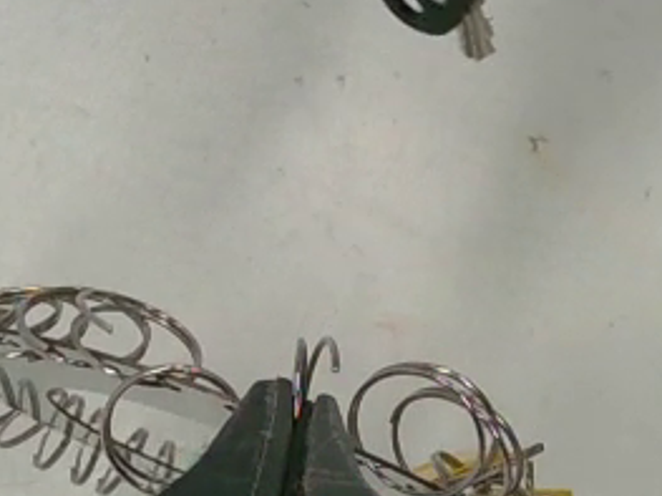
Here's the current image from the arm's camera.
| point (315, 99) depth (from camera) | 0.416 m |
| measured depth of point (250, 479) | 0.103 m |
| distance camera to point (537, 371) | 0.376 m |
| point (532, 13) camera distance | 0.437 m |
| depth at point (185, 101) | 0.413 m |
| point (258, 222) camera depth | 0.394 m |
